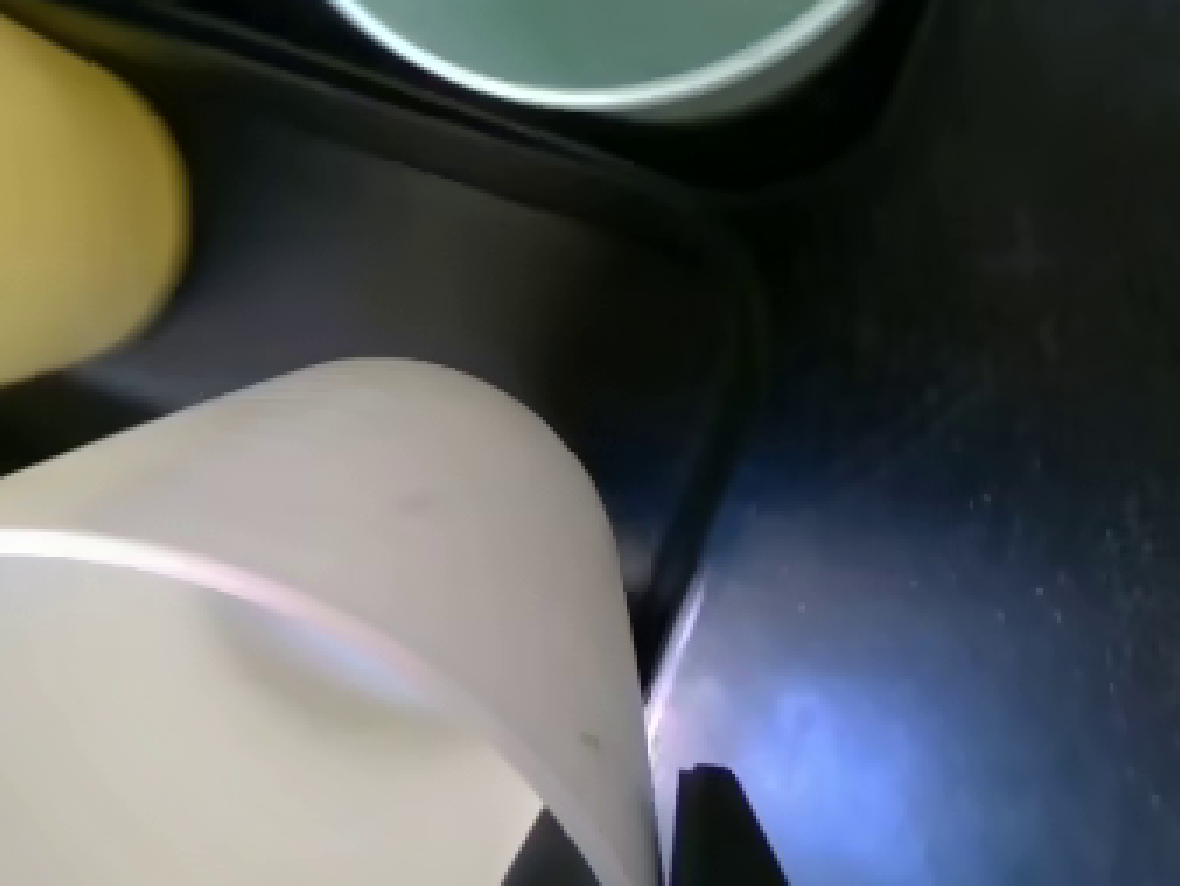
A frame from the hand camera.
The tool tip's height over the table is 3.6 in.
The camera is 7.2 in above the table.
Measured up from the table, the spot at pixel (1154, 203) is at 0.0 in.
